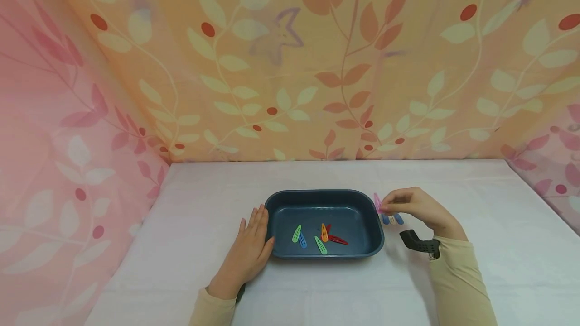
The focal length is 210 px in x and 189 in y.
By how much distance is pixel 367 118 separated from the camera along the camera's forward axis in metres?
0.533

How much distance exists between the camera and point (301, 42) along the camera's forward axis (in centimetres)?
38.6

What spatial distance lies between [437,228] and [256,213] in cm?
34.3

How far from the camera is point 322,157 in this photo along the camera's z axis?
0.644m

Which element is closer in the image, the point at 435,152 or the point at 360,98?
the point at 360,98

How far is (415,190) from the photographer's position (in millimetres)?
408

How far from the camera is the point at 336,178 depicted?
0.600 metres

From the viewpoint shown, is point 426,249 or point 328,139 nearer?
point 426,249

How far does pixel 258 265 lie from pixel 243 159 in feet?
1.201

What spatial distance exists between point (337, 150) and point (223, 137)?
0.328 m

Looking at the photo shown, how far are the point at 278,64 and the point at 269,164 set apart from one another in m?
0.325

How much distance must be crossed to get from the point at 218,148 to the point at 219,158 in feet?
0.169

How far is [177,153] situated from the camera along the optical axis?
0.620m

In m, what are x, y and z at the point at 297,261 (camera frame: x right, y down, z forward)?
(0.013, 0.227, 0.441)

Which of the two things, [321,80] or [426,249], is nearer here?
[426,249]

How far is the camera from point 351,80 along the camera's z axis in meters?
0.455

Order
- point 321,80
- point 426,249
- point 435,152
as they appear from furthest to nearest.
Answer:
point 435,152
point 321,80
point 426,249

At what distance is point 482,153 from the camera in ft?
2.062

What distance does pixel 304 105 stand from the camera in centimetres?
49.5

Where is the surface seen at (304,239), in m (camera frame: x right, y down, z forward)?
(0.031, 0.192, 0.477)

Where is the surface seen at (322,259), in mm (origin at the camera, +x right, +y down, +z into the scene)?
(67, 226, 446)

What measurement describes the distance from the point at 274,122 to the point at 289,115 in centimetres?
4.5

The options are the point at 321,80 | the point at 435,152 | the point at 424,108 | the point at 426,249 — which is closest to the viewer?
the point at 426,249
